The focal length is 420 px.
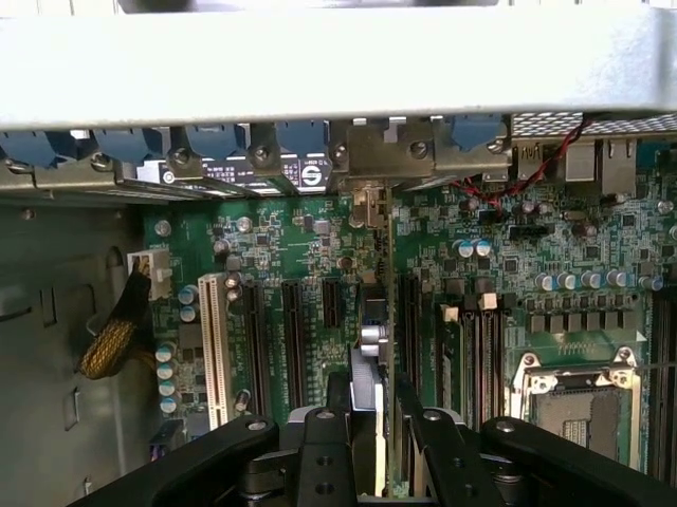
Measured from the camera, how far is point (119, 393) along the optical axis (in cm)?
19.5

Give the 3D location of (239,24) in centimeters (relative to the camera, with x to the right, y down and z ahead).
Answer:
(-1.5, -3.6, 6.3)

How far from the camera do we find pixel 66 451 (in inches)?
6.10

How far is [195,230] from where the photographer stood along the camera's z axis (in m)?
0.215

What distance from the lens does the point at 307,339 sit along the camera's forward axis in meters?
0.223

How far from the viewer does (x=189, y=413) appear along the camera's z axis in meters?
0.221

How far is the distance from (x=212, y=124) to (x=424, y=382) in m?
0.197

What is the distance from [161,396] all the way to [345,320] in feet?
0.342

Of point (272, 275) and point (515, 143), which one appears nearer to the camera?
point (515, 143)

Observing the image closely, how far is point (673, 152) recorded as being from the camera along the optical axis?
0.220 m

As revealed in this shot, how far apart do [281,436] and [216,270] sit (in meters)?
0.128

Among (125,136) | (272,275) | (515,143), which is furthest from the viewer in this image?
(272,275)

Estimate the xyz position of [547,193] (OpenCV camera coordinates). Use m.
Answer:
(0.112, -0.035, 0.221)

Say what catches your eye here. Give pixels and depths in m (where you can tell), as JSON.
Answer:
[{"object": "motherboard", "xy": [530, 254], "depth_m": 0.224}, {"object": "gpu", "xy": [388, 317]}]

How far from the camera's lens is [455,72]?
65 mm

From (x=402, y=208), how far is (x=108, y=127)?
0.169m

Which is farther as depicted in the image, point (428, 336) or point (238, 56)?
point (428, 336)

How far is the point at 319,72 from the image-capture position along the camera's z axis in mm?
64
